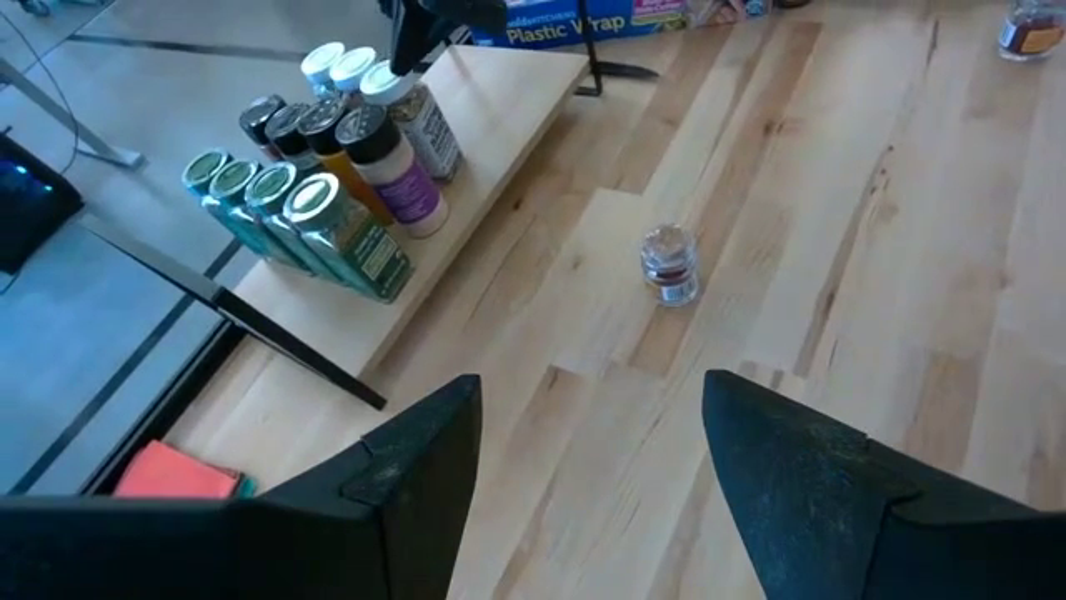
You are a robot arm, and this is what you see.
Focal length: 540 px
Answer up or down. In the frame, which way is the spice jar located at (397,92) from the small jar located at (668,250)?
Up
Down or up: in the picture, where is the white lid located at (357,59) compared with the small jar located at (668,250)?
Up
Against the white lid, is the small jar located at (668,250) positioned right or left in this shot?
Right
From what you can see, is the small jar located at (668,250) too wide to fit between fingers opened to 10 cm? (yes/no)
No
